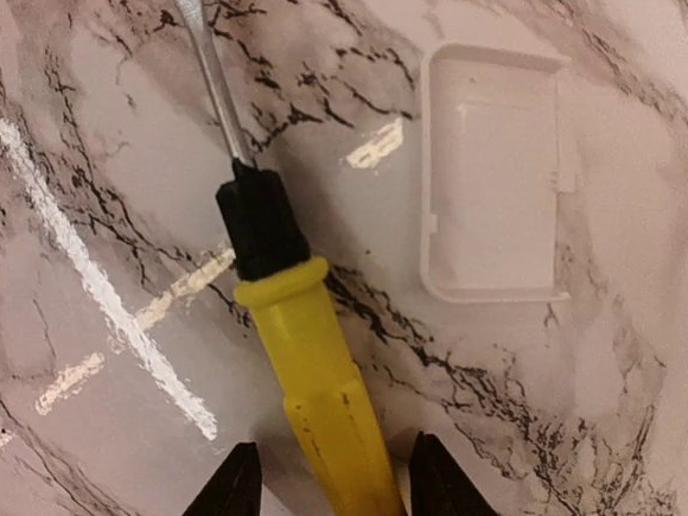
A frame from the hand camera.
Prompt: how far away is the point at 46,430 from the point at 611,438
(a) 35.2 centimetres
(b) 17.3 centimetres
Response: (b)

Prompt: Depth of the point at 199,395 from the viewer?
(a) 9.2 centimetres
(b) 2.1 centimetres
(c) 5.6 centimetres
(d) 3.5 centimetres
Response: (a)

Prompt: Depth reading at the point at 46,430?
(a) 2.4 centimetres
(b) 4.7 centimetres
(c) 9.2 centimetres
Response: (c)

Prompt: Estimate the distance from the camera to the point at 300,274.
(a) 11.0 centimetres
(b) 7.4 centimetres
(c) 5.0 centimetres
Response: (b)

